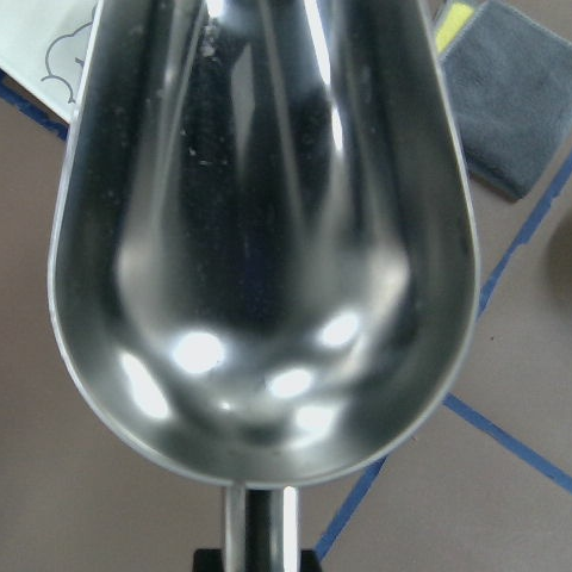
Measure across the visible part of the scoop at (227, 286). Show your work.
Actual span: about 11.3 cm
Opposite edges: (49, 286), (476, 286)
Span in the image = 476 - 49 = 427 px
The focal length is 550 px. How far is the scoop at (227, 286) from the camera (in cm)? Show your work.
Distance = focal length * actual span / span in the image = 550 * 11.3 / 427 = 14.6 cm
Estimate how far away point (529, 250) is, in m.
0.417
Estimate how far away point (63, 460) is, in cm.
38.9
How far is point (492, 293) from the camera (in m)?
0.413
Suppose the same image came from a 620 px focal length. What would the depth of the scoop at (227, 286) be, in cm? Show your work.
Distance = focal length * actual span / span in the image = 620 * 11.3 / 427 = 16.4 cm
